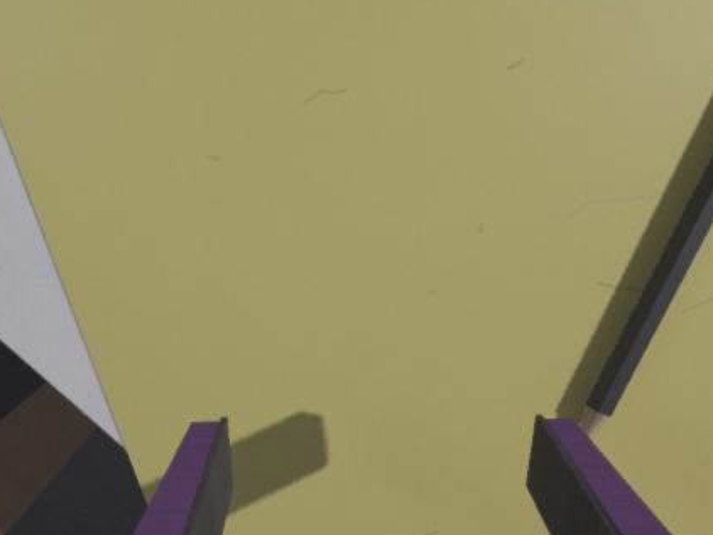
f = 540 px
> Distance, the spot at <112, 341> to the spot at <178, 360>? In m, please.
0.018 m
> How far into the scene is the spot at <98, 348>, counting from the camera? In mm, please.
144 mm
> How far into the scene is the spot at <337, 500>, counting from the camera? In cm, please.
15.7 cm
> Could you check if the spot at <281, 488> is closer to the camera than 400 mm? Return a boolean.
true
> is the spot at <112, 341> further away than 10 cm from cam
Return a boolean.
true
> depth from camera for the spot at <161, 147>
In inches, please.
5.2 in
